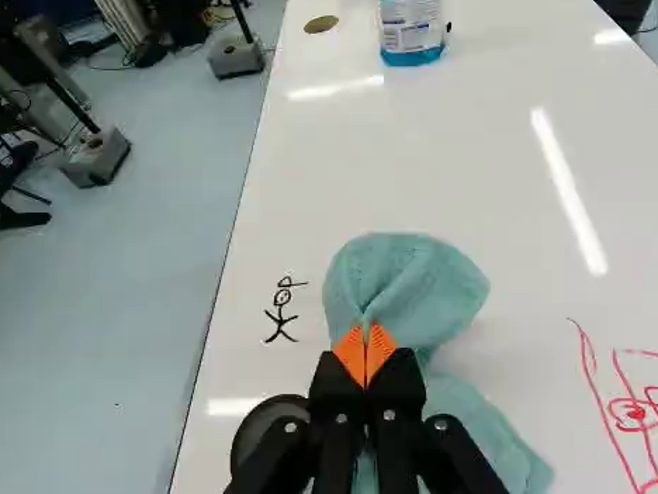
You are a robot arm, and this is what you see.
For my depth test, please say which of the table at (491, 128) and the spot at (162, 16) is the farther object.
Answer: Probably the spot at (162, 16).
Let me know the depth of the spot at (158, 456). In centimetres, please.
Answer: The depth is 106.2 cm.
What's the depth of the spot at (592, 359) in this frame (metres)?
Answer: It's about 0.237 m away.
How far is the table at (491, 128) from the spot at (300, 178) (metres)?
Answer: Estimated: 0.264 m.
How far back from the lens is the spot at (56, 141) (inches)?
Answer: Depth: 100.1 in.
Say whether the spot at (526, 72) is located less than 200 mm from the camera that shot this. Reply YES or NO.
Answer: NO
